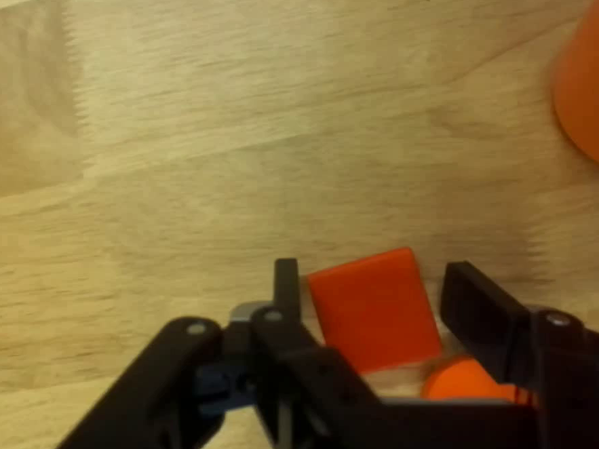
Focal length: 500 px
(1) Tell me the width of the red-orange cube @ [377, 314] in the real world. Report lengths in inches.
Solution: about 1.3 inches
